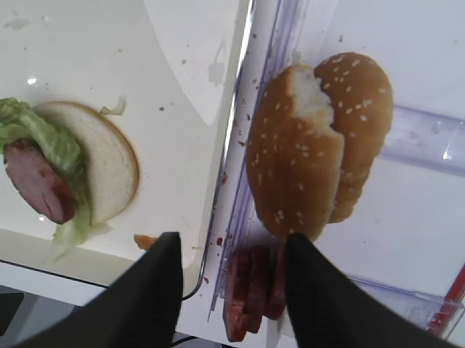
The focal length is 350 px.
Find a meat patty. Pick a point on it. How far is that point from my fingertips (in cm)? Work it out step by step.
Where the fingertips would meet: at (233, 260), depth ≈ 11.9 cm
Meat patty: at (38, 183), depth ≈ 22.3 cm
Ahead = object depth - fingertip depth = 22.3 - 11.9 = 10.4 cm
Right of the fingertips ≈ -12.2 cm
Down from the fingertips ≈ -2.0 cm
Distance = sqrt(ahead^2 + right^2 + down^2) = sqrt(10.4^2 + (-12.2)^2 + (-2.0)^2) = 16.2 cm
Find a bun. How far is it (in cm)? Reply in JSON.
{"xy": [294, 148], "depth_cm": 13.8}
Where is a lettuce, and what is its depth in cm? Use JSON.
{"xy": [19, 123], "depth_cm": 20.9}
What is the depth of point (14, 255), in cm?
28.0
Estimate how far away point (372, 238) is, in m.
0.252
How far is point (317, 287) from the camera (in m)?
0.084
